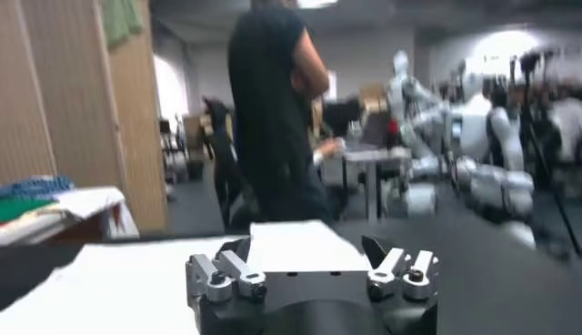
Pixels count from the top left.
depth of the spot at pixel (x=537, y=258) = 1.3 ft.
which nearer the spot at pixel (x=330, y=14) or the spot at pixel (x=25, y=157) = The spot at pixel (x=25, y=157).
camera-to-spot at pixel (x=415, y=51) distance = 14.1 ft.
camera range gap the spot at pixel (x=199, y=187) over the spot at pixel (x=72, y=163) = 4.8 ft.
the spot at pixel (x=20, y=295) range from camera = 1.3 ft.
spatial distance the spot at pixel (x=199, y=187) to the spot at pixel (x=330, y=14) = 10.6 ft.
